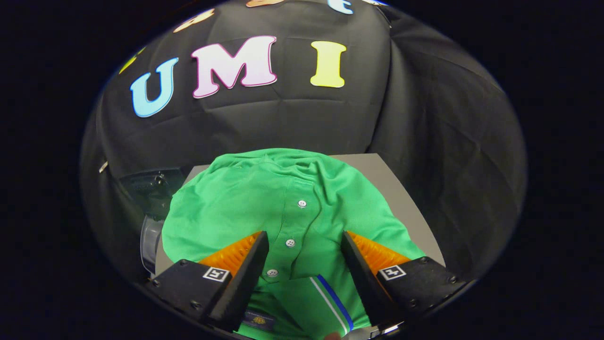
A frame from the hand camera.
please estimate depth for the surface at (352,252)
That's 108mm.
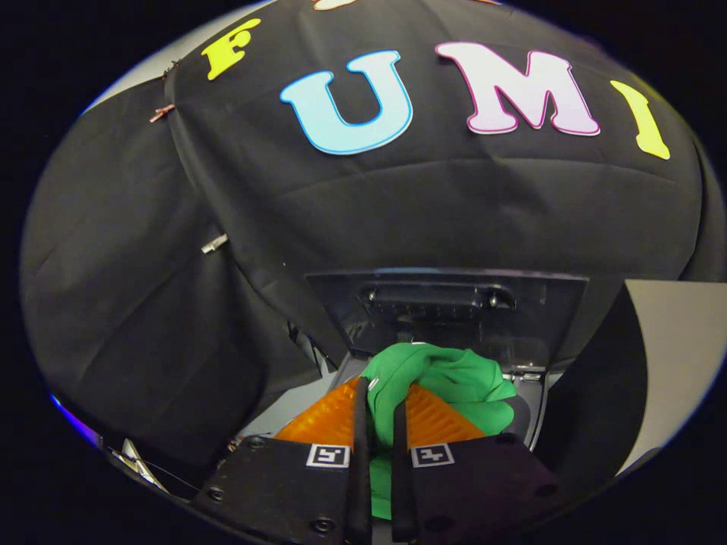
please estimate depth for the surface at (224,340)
That's 838mm.
